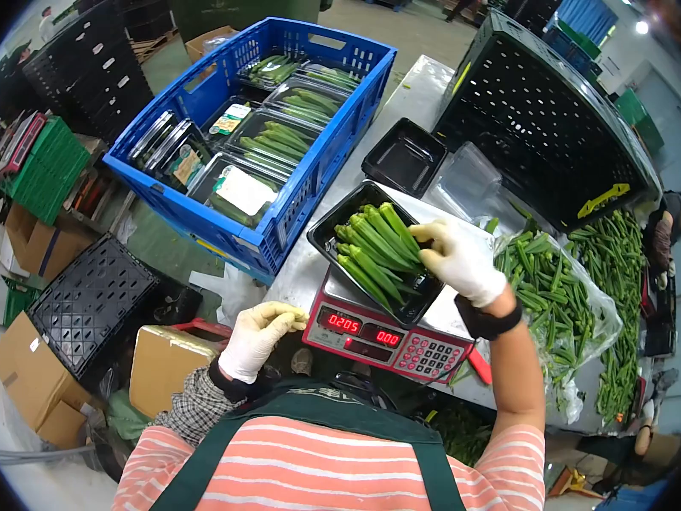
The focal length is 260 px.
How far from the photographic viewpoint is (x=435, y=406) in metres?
1.172

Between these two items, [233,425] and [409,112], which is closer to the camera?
[233,425]

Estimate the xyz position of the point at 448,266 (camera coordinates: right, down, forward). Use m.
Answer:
(0.125, 0.013, 0.285)

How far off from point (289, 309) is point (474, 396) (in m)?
0.474

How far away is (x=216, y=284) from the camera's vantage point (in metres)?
1.233

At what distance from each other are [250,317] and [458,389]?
46.4 centimetres

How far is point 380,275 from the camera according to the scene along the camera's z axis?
36.4 cm

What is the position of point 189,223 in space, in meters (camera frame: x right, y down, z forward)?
(-0.322, -0.069, 0.487)

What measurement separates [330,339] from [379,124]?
0.555 metres

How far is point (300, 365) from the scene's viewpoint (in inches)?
45.50

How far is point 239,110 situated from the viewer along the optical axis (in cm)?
55.7

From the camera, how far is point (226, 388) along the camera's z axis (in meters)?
0.274

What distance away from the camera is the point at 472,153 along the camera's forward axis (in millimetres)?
608

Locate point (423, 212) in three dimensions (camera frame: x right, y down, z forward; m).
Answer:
(0.150, -0.078, 0.453)

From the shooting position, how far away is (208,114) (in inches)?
21.27

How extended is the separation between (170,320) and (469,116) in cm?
150.0

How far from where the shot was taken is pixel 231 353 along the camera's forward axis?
27.6 centimetres

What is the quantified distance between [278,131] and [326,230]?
26.3 cm

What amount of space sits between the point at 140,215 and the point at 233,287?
81.3cm
